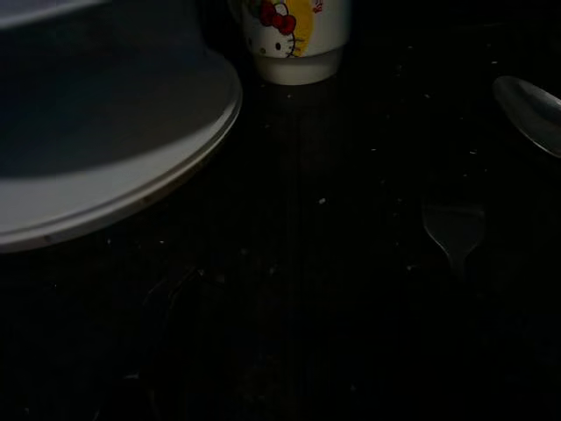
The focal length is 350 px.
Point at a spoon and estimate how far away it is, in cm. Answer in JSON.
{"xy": [530, 107], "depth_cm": 19.1}
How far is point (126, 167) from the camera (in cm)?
18.5
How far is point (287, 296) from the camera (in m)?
0.136
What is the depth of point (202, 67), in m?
0.250
